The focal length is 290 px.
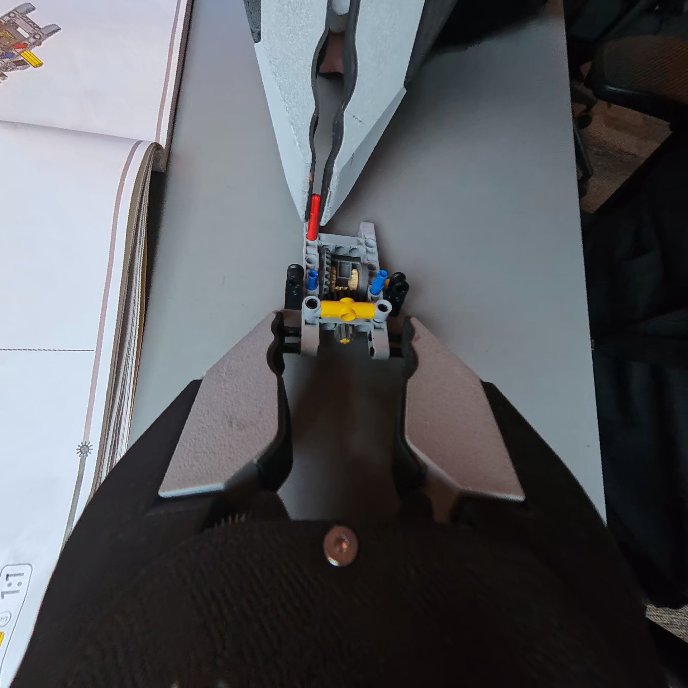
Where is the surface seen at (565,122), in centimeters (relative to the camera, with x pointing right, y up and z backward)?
(17.2, 17.2, -22.4)

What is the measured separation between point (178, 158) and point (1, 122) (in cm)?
8.0

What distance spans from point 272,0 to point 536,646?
0.607ft

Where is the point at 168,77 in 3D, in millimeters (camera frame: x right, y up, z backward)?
(-106, 162, -175)

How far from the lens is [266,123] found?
18.3cm

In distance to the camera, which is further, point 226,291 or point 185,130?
point 185,130

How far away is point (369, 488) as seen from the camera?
0.139 m

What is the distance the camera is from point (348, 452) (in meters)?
0.142

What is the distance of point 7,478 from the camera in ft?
0.379

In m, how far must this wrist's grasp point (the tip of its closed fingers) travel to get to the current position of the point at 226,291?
0.063

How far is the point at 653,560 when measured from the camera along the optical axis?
203mm

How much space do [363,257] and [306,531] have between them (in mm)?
135

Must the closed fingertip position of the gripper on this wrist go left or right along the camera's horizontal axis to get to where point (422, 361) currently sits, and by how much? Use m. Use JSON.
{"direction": "right", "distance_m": 0.027}

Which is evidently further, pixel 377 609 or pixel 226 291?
pixel 226 291

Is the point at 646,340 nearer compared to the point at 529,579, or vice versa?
the point at 529,579

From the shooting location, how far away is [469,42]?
23.0 cm

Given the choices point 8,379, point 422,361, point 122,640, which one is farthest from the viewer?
point 8,379

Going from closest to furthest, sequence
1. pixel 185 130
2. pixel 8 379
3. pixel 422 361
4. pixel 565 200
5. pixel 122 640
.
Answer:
pixel 122 640, pixel 422 361, pixel 8 379, pixel 185 130, pixel 565 200

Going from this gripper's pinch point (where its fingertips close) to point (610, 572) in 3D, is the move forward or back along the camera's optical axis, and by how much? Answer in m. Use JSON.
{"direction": "back", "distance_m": 0.102}

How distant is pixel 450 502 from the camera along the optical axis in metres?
0.063

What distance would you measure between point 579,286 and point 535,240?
0.134 ft

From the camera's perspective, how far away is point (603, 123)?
1.283 meters

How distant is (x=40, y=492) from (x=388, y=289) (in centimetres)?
16.7

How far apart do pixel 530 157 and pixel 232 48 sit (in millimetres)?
220

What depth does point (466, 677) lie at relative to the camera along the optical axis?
37mm

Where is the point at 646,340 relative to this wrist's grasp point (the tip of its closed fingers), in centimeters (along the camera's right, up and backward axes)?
(19.3, -1.3, -3.1)

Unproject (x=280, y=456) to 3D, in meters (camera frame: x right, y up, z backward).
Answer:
(-0.016, -0.028, -0.071)
